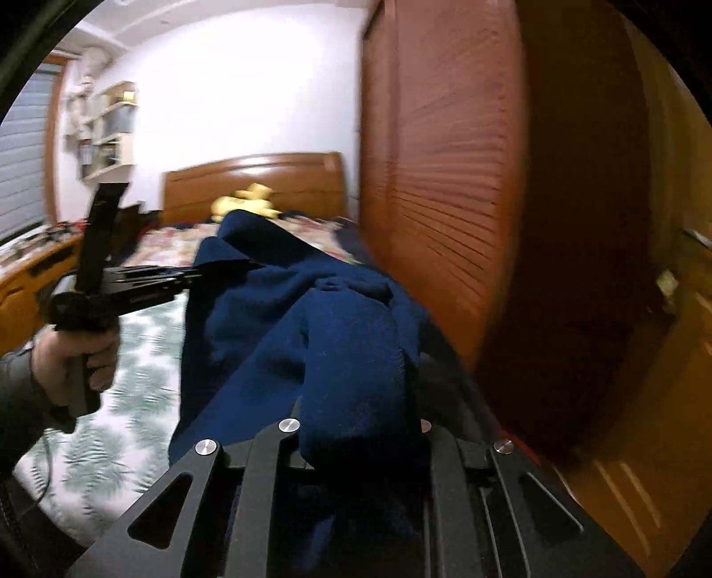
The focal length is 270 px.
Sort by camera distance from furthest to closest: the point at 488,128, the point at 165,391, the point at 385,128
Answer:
the point at 385,128, the point at 165,391, the point at 488,128

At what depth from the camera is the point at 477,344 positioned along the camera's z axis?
48.5 cm

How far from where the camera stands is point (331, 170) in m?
1.827

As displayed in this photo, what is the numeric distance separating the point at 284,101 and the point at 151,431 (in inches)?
82.60

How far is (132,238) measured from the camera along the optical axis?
1.368 metres

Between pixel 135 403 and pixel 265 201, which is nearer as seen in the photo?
pixel 135 403

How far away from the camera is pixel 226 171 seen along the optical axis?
5.475ft

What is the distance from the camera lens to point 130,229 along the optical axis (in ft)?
4.319

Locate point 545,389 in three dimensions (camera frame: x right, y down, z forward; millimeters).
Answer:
(455, 206, 515)

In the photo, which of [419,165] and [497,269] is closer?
[497,269]

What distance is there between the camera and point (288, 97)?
1.557 m

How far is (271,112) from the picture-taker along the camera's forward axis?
1588 millimetres

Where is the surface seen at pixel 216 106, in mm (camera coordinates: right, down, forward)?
(-1032, -1469, 1464)

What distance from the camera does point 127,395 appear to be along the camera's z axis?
1.335ft

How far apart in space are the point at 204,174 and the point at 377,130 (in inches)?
52.36

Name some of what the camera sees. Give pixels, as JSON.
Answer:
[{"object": "blue garment", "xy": [276, 320]}, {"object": "desk", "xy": [27, 276]}]

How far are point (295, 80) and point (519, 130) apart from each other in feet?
6.414

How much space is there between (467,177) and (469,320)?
0.284 metres
